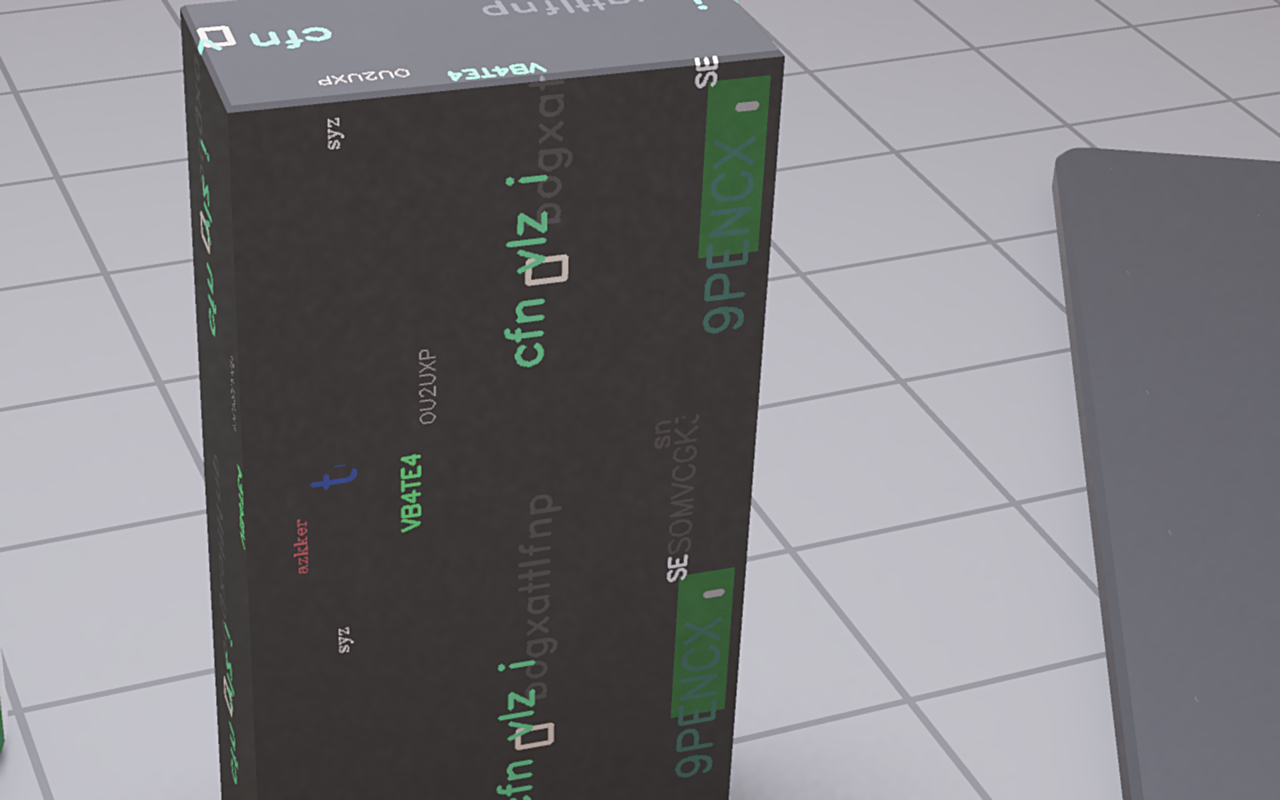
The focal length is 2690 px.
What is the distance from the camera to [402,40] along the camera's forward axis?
43.1 cm

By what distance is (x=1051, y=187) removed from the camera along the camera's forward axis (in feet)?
2.572

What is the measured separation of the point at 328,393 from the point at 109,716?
0.487 ft

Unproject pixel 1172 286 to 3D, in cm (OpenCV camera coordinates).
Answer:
(14.1, -3.0, 71.1)

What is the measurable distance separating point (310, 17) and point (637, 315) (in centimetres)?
7.3

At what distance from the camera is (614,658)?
48.8 centimetres

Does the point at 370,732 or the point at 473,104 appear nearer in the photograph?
the point at 473,104

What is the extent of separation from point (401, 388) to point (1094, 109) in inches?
17.16

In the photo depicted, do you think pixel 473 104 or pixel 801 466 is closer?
pixel 473 104

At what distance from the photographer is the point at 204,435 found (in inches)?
18.94

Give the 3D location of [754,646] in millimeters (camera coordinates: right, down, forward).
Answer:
(25, 54, 588)

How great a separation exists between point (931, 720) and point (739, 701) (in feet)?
0.134

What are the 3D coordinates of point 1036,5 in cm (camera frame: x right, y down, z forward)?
(13.3, -13.2, 89.8)

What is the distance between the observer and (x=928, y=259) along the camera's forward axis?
74.3 cm

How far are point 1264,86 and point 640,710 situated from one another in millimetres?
434

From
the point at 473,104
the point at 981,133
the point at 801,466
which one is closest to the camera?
the point at 473,104

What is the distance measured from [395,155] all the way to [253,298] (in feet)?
0.106

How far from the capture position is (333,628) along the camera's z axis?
46.5 cm

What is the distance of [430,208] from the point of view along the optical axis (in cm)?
42.8

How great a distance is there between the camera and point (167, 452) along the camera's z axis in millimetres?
645

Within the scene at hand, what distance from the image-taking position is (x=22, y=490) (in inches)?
24.73

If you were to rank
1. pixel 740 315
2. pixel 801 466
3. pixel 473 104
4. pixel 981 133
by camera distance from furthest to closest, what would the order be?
1. pixel 981 133
2. pixel 801 466
3. pixel 740 315
4. pixel 473 104
